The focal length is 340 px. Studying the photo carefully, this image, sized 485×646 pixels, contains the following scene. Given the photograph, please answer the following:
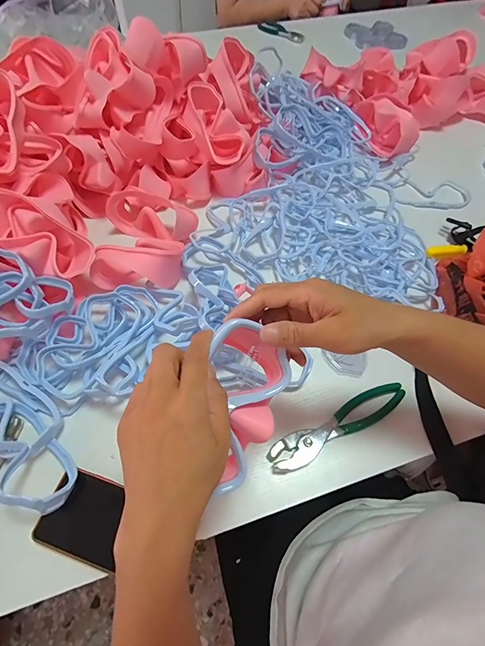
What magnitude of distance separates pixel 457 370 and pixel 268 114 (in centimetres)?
58.8

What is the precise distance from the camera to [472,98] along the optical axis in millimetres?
778

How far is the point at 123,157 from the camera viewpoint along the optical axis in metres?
0.581

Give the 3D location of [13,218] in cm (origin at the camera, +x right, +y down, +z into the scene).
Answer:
(-31.3, -14.3, 46.3)

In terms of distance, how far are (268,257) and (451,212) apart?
375 millimetres

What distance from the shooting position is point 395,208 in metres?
0.625

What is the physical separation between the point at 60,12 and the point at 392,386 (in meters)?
1.063

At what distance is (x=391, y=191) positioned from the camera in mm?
660

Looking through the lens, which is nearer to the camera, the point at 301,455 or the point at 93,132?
the point at 301,455

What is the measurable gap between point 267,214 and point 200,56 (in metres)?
0.272

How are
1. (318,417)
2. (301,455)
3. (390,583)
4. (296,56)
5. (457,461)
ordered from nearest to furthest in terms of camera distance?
1. (390,583)
2. (301,455)
3. (318,417)
4. (457,461)
5. (296,56)

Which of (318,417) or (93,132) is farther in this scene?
(93,132)

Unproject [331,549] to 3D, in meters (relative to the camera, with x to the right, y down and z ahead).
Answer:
(0.102, 0.260, 0.387)

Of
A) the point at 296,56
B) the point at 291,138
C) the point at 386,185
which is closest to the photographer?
the point at 291,138

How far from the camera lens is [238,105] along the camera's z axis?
63.0 cm

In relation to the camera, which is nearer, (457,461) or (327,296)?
(327,296)

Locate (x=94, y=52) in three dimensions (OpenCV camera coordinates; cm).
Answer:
(-24.2, -44.3, 55.4)

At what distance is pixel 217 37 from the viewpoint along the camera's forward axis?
1016 millimetres

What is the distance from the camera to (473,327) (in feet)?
0.997

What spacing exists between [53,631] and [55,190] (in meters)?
1.161

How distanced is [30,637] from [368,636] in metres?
1.164

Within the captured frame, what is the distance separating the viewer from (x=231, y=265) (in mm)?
565

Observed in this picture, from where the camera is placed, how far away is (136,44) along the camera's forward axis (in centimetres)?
53.0
